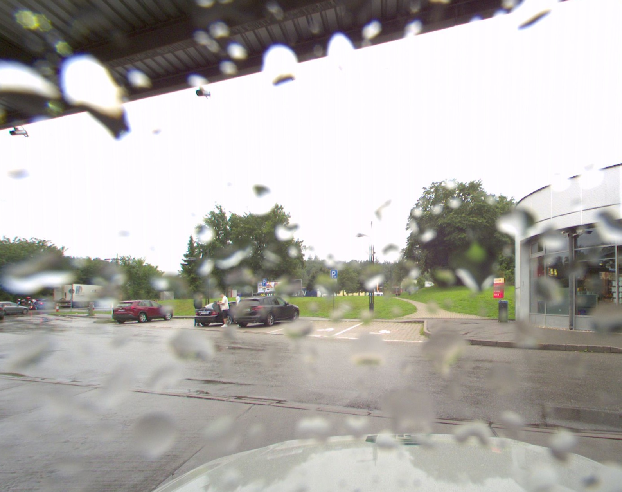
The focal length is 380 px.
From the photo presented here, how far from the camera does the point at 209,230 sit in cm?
6039

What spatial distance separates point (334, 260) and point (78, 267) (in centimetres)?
8182

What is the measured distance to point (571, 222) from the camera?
473 inches

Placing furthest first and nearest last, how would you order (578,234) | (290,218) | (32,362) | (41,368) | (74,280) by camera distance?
(74,280), (290,218), (578,234), (32,362), (41,368)

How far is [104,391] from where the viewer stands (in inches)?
264

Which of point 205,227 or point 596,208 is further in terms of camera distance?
point 205,227

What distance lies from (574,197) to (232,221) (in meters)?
50.1

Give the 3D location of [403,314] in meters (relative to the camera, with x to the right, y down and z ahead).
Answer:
(5.68, 4.14, 22.48)

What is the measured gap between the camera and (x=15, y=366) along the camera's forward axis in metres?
9.96

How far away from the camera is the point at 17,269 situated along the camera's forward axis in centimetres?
6633

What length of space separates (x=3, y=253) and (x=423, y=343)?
70.2 meters

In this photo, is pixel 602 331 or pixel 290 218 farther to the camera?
pixel 290 218

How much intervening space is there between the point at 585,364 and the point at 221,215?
185ft

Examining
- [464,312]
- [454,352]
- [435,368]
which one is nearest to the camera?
[435,368]

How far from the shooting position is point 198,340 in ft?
78.3

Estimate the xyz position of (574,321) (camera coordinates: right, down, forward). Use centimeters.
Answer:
(937, 258, 1182)

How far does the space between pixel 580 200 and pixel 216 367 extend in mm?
12498

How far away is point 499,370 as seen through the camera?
6.66 meters

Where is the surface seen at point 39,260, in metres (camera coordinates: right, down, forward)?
(-40.36, 2.79, 68.64)

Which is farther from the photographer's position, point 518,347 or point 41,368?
point 41,368

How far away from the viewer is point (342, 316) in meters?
24.5

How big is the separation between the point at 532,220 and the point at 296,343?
34.0ft

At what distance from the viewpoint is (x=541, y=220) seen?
1352cm
